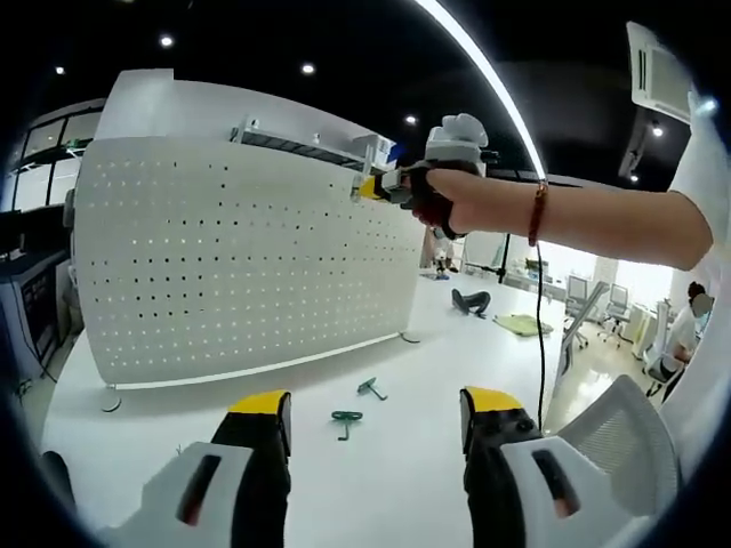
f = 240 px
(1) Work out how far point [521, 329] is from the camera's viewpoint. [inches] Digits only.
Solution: 29.8
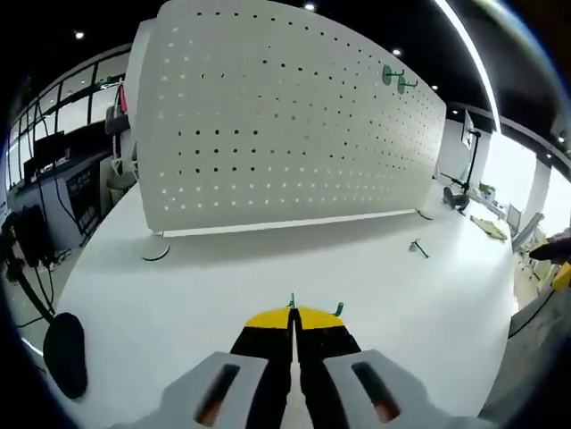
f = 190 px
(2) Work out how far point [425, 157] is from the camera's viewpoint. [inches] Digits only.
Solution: 15.9
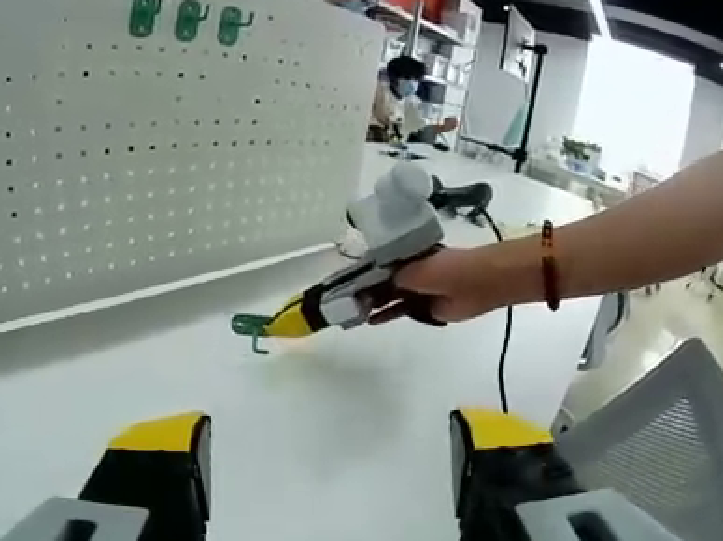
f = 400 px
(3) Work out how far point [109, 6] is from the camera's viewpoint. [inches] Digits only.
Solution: 9.5
